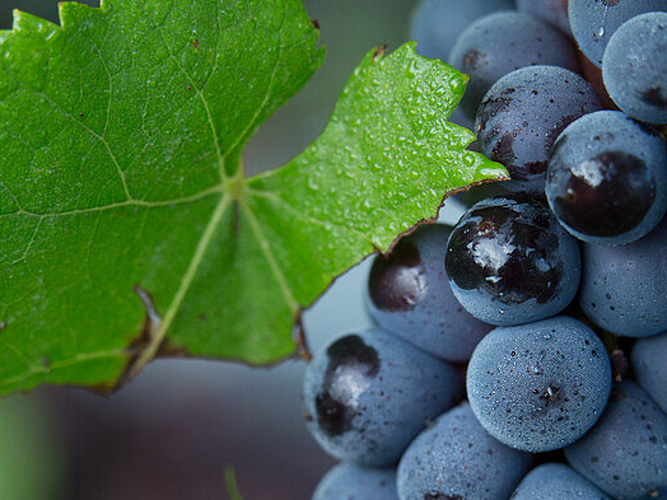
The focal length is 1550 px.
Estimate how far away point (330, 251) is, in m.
0.151
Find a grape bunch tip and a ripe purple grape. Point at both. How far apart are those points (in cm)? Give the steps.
Grape bunch tip: at (596, 297), depth: about 13.8 cm
Ripe purple grape: at (374, 397), depth: about 14.7 cm
Gap across the image: about 2.2 cm
Depth gap = 14.7 - 13.8 = 0.9 cm
Total distance = sqrt(gap across the image^2 + depth gap^2) = sqrt(2.2^2 + 0.9^2) = 2.4 cm
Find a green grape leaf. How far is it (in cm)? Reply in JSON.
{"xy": [138, 191], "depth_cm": 14.7}
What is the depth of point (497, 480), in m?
0.146
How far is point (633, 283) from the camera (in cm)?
13.5
